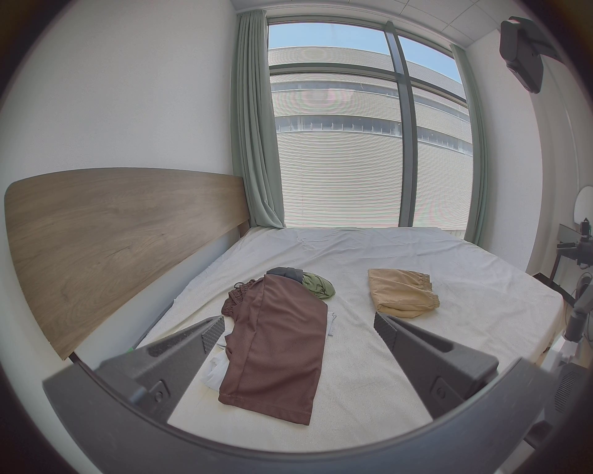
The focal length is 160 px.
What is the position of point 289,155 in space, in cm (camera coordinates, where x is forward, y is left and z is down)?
(137.3, 6.4, -75.6)

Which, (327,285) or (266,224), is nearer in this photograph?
(327,285)

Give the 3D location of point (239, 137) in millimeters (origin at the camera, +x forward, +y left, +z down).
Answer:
(1181, 482, -851)

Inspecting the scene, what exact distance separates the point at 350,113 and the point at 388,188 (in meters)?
0.847

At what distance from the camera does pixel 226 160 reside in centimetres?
110.0

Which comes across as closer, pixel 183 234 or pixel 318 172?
pixel 183 234

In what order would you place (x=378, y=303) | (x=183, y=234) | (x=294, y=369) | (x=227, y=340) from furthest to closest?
(x=183, y=234) → (x=378, y=303) → (x=227, y=340) → (x=294, y=369)

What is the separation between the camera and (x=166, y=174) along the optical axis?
1.693 ft

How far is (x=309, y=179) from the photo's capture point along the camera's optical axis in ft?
4.732

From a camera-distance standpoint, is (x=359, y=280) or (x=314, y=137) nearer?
(x=359, y=280)

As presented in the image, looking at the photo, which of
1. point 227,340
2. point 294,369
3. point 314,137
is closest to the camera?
point 294,369

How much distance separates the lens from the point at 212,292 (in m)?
0.535

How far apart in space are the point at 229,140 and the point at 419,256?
160.4cm

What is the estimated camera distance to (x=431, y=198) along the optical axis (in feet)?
4.512

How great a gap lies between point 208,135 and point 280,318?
1094 mm

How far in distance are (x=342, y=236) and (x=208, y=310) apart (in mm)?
999

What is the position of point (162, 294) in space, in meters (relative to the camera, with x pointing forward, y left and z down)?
(0.483, 0.515, 0.222)

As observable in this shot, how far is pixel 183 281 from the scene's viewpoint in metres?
0.612

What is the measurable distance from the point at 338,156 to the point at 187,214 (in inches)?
52.51

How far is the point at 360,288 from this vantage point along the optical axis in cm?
57.2

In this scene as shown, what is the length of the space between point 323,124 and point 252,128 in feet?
2.168

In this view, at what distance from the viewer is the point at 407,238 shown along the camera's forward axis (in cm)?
110.6

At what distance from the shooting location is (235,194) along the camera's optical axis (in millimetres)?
1181
